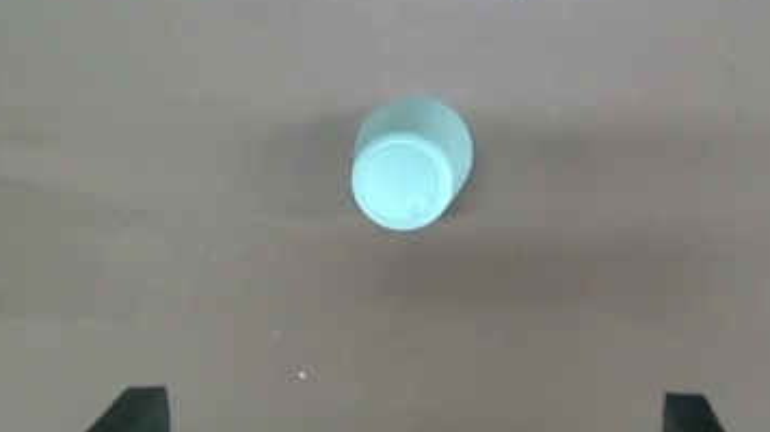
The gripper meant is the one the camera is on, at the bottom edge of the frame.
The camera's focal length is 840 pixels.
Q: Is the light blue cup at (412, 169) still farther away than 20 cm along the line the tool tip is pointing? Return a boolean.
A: true
